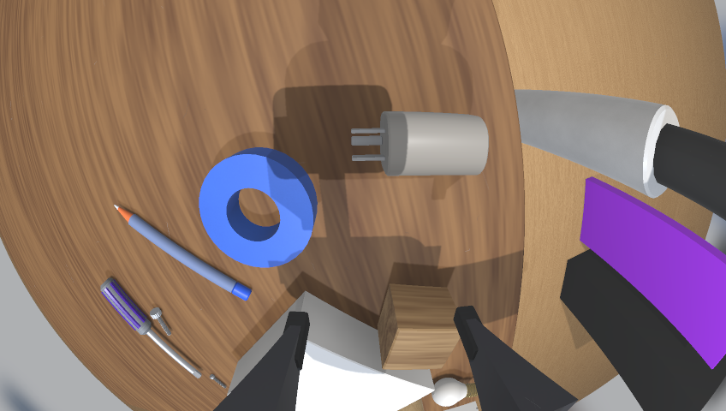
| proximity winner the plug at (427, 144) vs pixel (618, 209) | plug at (427, 144) |
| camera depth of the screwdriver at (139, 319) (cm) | 18.2 |
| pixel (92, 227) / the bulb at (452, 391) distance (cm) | 37.6 |
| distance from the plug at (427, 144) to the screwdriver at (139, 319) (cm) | 28.9 |
